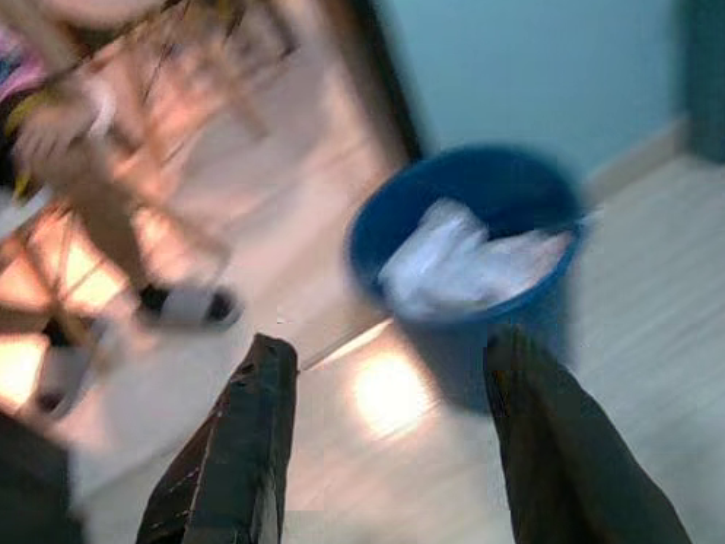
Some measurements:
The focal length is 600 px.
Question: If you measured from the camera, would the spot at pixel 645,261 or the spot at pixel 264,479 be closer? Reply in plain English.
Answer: Of the spot at pixel 645,261 and the spot at pixel 264,479, the camera is closer to the spot at pixel 264,479.

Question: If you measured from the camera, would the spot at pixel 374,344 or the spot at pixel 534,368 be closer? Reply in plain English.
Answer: Of the spot at pixel 374,344 and the spot at pixel 534,368, the camera is closer to the spot at pixel 534,368.

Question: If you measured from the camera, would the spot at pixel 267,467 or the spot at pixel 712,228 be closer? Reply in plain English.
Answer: Of the spot at pixel 267,467 and the spot at pixel 712,228, the camera is closer to the spot at pixel 267,467.

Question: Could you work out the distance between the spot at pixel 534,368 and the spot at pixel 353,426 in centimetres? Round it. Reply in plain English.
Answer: The real-world distance between the spot at pixel 534,368 and the spot at pixel 353,426 is approximately 90 centimeters.

